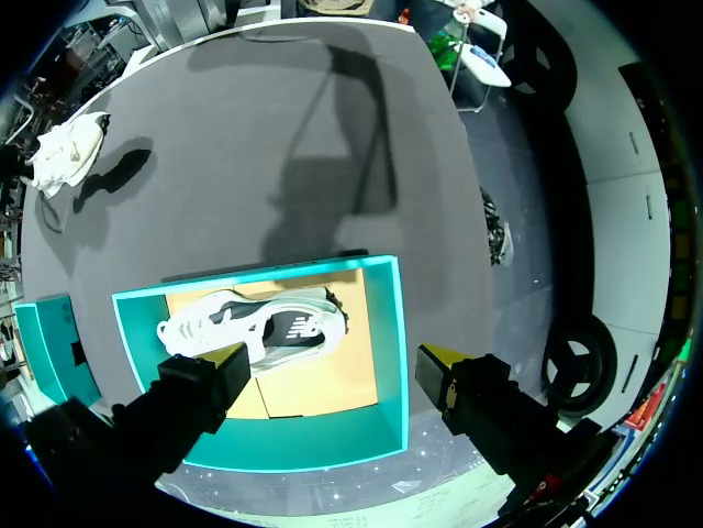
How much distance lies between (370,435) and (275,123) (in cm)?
55.8

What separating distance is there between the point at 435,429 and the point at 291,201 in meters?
1.58

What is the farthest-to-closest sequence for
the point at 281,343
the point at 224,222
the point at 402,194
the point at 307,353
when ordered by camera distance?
the point at 402,194 → the point at 224,222 → the point at 281,343 → the point at 307,353

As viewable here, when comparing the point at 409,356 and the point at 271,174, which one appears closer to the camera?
the point at 271,174

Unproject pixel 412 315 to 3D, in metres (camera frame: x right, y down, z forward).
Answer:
(0.123, 0.093, 0.400)

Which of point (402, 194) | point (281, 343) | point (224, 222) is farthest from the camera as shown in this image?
point (402, 194)

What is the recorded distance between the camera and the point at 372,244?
38.4 cm

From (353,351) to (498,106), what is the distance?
7.015ft

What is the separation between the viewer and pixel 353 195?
0.38m

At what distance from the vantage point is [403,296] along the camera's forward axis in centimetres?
39.6

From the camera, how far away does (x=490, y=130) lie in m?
1.26

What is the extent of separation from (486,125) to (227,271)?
6.051ft

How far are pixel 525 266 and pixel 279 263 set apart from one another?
5.815ft

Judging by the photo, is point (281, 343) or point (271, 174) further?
point (271, 174)

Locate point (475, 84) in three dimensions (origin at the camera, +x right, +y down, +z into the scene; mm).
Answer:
(1060, -1448, 1231)

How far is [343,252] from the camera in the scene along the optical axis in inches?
14.82

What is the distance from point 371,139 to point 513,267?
59.65 inches

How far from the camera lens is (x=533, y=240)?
136.4cm

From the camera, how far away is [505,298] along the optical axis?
133.0 cm

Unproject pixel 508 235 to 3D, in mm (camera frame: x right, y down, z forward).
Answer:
(1129, -188, 1307)

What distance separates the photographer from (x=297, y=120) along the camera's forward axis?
35.6 cm

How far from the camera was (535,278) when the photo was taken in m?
1.39
